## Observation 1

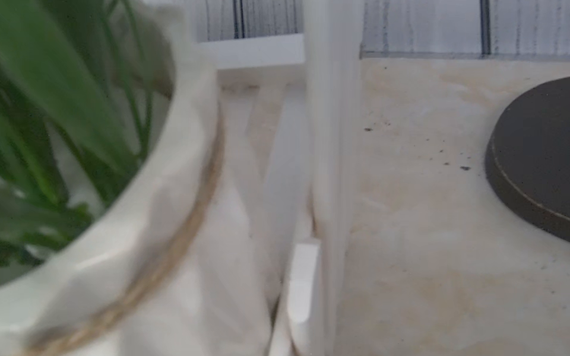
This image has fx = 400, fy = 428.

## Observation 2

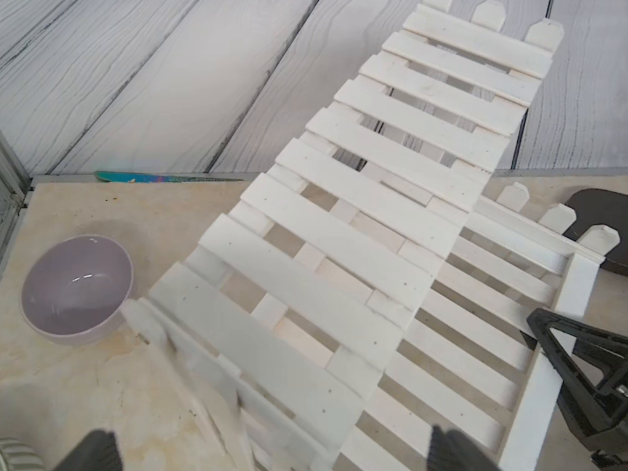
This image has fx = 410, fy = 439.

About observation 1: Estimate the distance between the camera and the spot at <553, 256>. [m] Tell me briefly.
Maybe 0.254 m.
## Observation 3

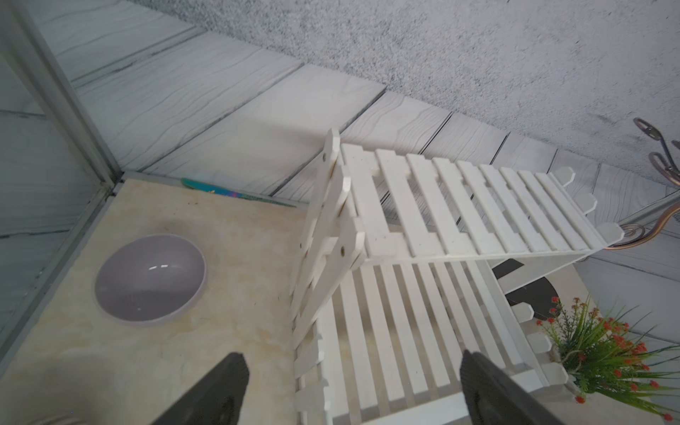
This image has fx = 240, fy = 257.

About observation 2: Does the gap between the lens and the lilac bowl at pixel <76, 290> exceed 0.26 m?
Yes
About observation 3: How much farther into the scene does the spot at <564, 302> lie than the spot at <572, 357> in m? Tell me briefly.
By about 0.212 m.
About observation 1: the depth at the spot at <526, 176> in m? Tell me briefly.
I'd estimate 0.271 m.
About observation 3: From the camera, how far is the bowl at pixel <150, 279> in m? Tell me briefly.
It's about 0.333 m away.
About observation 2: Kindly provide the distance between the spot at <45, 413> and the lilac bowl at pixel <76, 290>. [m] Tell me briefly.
They're about 0.119 m apart.
